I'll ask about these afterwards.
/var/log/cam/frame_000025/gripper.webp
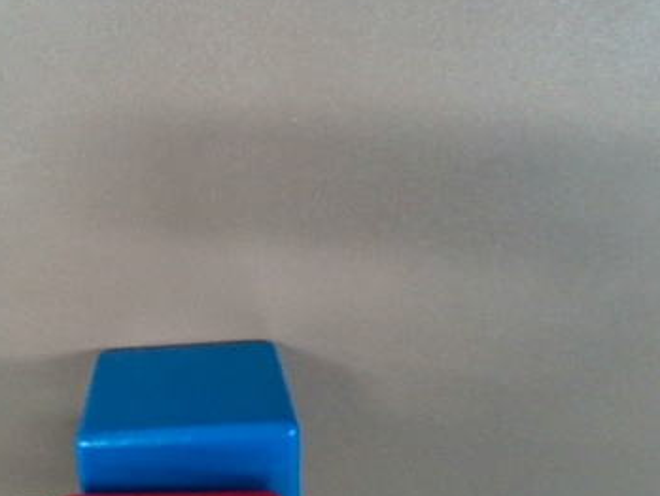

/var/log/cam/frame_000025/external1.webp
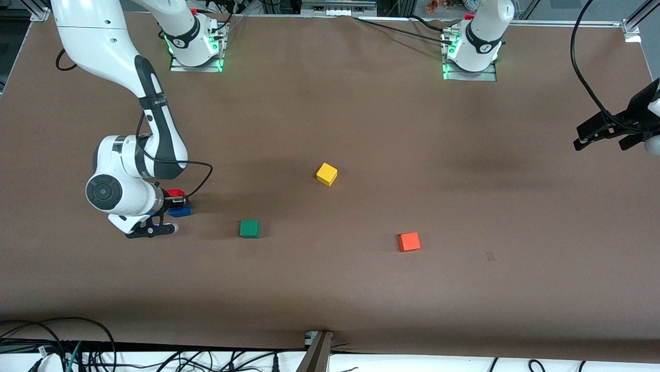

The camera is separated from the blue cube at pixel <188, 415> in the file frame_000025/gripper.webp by 6.4 inches.
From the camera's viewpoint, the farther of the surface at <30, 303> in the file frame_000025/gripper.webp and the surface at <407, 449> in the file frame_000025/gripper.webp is the surface at <407, 449> in the file frame_000025/gripper.webp.
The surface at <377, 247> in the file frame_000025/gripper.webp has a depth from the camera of 7.8 inches.
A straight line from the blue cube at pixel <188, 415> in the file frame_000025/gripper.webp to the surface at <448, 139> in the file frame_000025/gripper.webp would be 3.8 inches long.
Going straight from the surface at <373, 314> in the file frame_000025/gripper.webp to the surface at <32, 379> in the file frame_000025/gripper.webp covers 3.8 inches.
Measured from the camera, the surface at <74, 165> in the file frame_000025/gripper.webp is 7.0 inches away.
